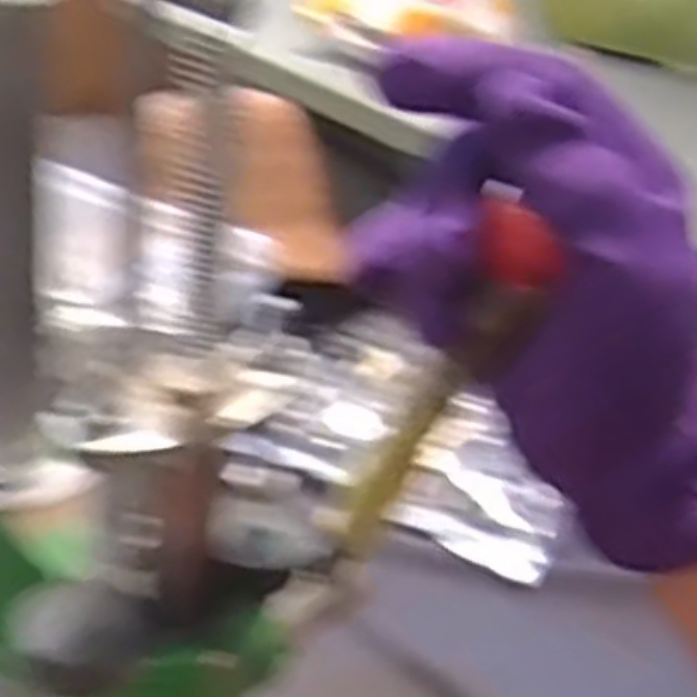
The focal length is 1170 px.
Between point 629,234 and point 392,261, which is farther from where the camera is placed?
point 392,261

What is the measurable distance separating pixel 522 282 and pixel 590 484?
63 millimetres

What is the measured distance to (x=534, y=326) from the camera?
0.311 metres

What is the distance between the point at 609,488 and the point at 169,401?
4.76 inches

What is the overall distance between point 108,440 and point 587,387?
124 millimetres

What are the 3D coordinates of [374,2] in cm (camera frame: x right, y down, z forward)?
(2.2, -30.1, 99.1)

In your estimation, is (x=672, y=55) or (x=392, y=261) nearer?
(x=392, y=261)

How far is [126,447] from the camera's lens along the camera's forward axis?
0.979 feet

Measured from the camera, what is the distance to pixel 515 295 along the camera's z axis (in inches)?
12.08

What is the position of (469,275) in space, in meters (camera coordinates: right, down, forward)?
(0.032, -0.020, 0.312)

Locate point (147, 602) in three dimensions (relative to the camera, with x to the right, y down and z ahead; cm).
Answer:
(-5.7, 7.2, 34.3)

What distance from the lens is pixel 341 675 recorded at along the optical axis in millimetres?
628

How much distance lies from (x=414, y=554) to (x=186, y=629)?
1.228 feet

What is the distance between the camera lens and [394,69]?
11.60 inches

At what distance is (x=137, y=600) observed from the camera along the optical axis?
34.1 cm

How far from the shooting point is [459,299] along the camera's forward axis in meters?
0.320

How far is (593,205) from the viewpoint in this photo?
283mm

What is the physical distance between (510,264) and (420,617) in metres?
0.440

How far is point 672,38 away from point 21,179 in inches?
36.14

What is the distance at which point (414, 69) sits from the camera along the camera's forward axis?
0.290 m

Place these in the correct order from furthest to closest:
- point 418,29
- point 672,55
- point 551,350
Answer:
1. point 672,55
2. point 418,29
3. point 551,350

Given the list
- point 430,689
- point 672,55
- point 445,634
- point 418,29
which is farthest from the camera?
point 672,55

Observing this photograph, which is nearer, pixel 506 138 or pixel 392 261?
pixel 506 138
